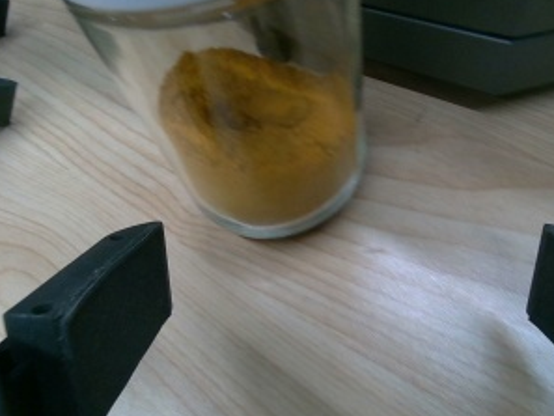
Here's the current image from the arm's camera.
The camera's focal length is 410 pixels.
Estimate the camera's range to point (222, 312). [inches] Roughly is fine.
I'd say 5 inches.
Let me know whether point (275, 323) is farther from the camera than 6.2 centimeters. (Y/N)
Y
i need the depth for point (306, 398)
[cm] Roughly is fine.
Depth: 10 centimeters.
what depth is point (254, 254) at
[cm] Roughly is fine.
13 centimeters.
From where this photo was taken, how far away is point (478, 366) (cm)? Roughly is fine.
Close to 10 centimeters.
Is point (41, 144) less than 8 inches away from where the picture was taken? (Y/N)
Y
